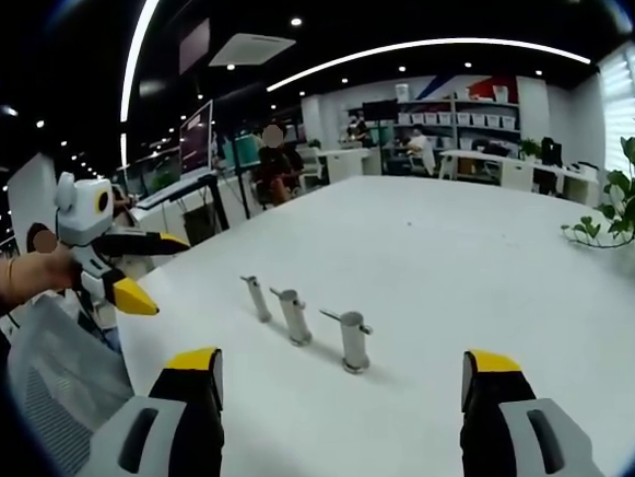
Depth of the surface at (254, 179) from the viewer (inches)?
93.8in
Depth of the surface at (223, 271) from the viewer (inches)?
16.7in
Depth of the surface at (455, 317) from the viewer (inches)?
9.0in
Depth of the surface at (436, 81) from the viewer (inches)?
159.8in
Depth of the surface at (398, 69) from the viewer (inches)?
167.5in
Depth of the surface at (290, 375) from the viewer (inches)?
7.9in
